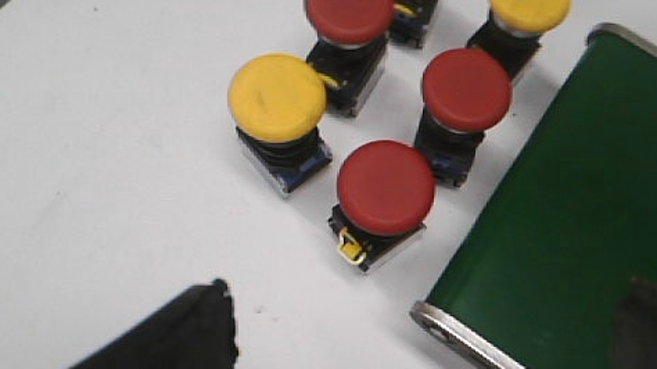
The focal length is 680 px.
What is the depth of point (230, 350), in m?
0.111
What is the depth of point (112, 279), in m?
0.305
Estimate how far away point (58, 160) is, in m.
0.320
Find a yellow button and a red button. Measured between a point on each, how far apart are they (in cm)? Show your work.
Yellow button: at (277, 95), depth ≈ 26.9 cm
Red button: at (386, 181), depth ≈ 26.0 cm
Difference across the image ≈ 5.5 cm
Depth difference = 26.9 - 26.0 = 0.9 cm
Total distance = sqrt(difference across the image^2 + depth difference^2) = sqrt(5.5^2 + 0.9^2) = 5.6 cm
